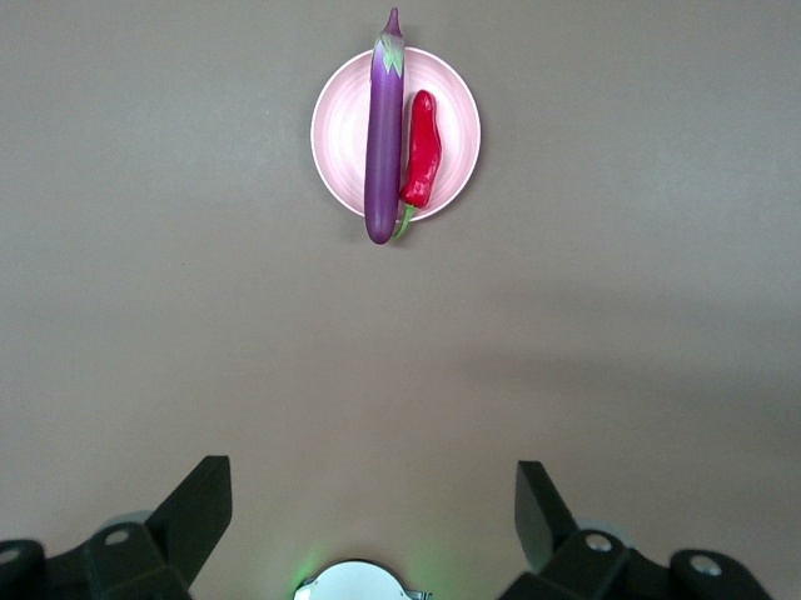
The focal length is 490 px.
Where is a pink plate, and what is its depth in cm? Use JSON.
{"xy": [343, 103], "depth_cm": 57.4}
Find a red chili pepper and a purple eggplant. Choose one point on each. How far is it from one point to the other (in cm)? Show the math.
Red chili pepper: pixel (423, 138), depth ≈ 55.1 cm
Purple eggplant: pixel (384, 130), depth ≈ 53.2 cm
Difference in the image plane ≈ 4.3 cm
Depth difference = 55.1 - 53.2 = 1.9 cm
Total distance = √(difference in the image plane² + depth difference²) = √(4.3² + 1.9²) = 4.7 cm
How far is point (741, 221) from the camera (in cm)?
58.6
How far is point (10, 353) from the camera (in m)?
0.674
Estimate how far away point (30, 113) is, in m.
0.607
